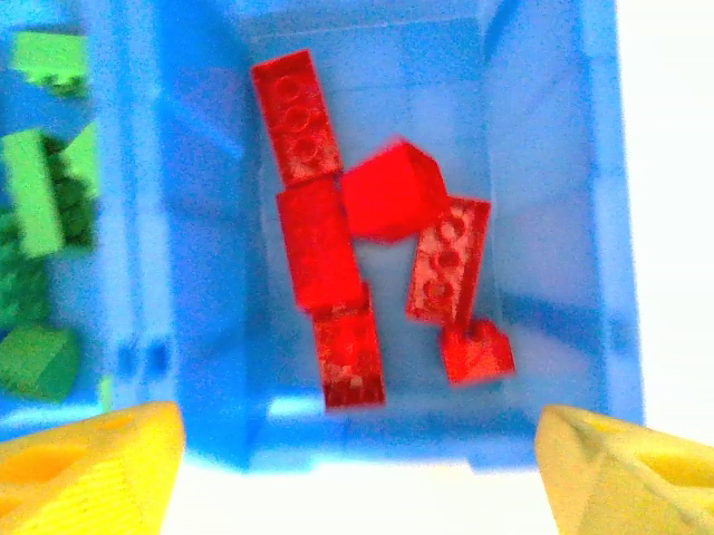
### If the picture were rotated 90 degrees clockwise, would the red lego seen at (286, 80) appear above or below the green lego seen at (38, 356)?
below

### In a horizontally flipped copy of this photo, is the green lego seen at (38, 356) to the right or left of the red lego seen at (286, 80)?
right

